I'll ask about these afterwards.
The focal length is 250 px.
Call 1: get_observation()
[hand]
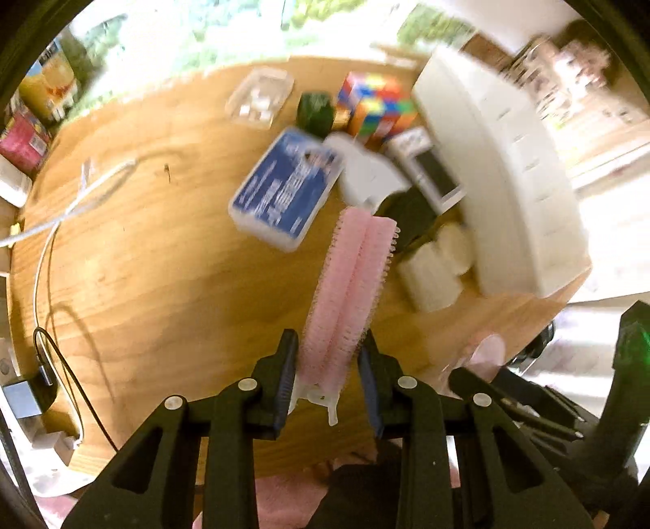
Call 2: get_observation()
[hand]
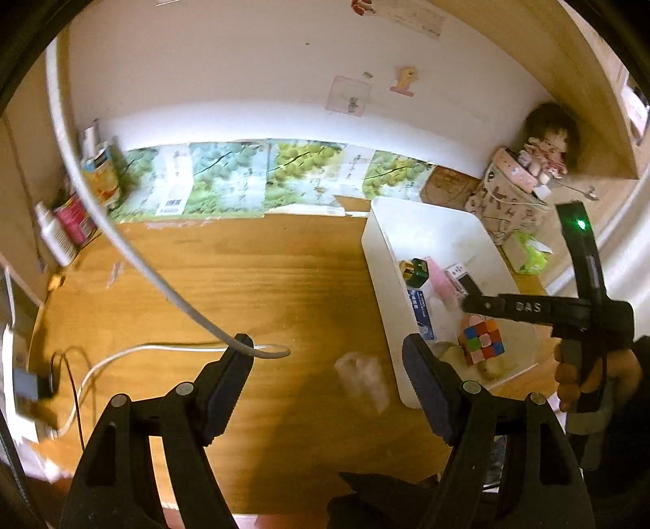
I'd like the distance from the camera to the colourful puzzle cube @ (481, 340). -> 0.291 meters
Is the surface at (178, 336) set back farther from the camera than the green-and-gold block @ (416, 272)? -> no
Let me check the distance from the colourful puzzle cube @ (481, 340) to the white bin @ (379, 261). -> 0.189 meters
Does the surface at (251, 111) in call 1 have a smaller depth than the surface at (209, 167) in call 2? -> yes
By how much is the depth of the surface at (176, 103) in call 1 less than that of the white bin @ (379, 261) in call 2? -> 0.177 meters
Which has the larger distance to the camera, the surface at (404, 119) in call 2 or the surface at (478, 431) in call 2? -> the surface at (404, 119) in call 2
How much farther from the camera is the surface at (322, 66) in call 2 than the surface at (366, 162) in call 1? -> 0.118 meters
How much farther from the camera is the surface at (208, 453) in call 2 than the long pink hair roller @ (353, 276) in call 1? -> 0.096 meters
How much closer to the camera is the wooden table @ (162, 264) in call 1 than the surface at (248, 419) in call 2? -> 0.077 meters
